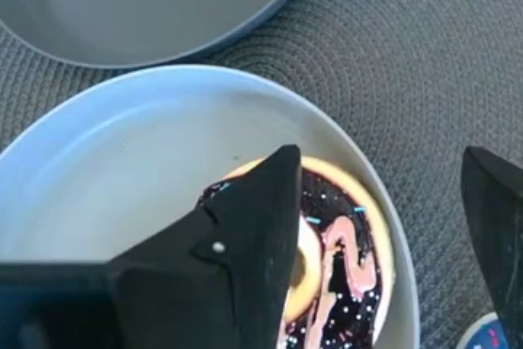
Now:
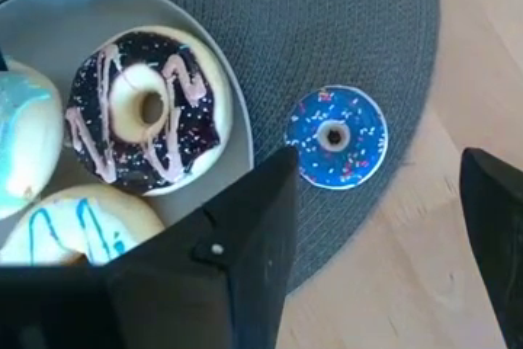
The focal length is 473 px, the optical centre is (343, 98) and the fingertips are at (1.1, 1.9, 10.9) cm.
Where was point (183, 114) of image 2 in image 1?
[338, 305]
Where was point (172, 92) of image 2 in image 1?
[329, 268]
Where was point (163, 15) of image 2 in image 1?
[321, 136]
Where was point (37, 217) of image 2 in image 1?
out of view
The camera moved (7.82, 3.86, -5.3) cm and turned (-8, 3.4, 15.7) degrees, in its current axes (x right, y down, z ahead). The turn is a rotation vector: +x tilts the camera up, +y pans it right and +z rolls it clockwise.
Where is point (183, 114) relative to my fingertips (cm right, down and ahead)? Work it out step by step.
Match in image 1: (338, 305)
Lens distortion: small
With the camera's turn undone = (338, 305) rotated by (8, -3.4, -15.7) degrees = (356, 229)
Shift in x = 356 - 183 = 173 px
Pixels from centre = 356 - 343 = 13 px
Depth = (focal length * move right - pixels from centre * move ahead) / shift = (473 * 7.82 - 13 * (-5.3)) / 173 = (3698.86 - (-68.9)) / 173 = 3767.76 / 173 = 21.8 cm
Right of the camera = (x - centre x) * depth / focal length = (183 - 343) * 21.8 / 473 = -7.4 cm
Down from the camera = (y - centre y) * depth / focal length = (114 - 98) * 21.8 / 473 = 0.7 cm
From the fingertips = (right, down, depth) - fingertips = (-7.4, 0.7, 21.8) - (1.1, 1.9, 10.9) = (-8.5, -1.2, 10.9) cm
If I closed now, would that point be between the fingertips? no
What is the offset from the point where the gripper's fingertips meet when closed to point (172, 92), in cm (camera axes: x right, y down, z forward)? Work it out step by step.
Match in image 1: (329, 268)
Lens distortion: small
With the camera's turn undone = (329, 268) rotated by (8, -3.4, -15.7) degrees = (338, 199)
Shift in x = 338 - 172 = 166 px
Pixels from centre = 338 - 343 = -5 px
Depth = (focal length * move right - pixels from centre * move ahead) / shift = (473 * 7.82 - (-5) * (-5.3)) / 166 = (3698.86 - 26.5) / 166 = 3672.36 / 166 = 22.1 cm
Right of the camera = (x - centre x) * depth / focal length = (172 - 343) * 22.1 / 473 = -8.0 cm
Down from the camera = (y - centre y) * depth / focal length = (92 - 98) * 22.1 / 473 = -0.3 cm
From the fingertips = (right, down, depth) - fingertips = (-8.0, -0.3, 22.1) - (1.1, 1.9, 10.9) = (-9.1, -2.2, 11.2) cm
If I closed now, would that point be between the fingertips? no
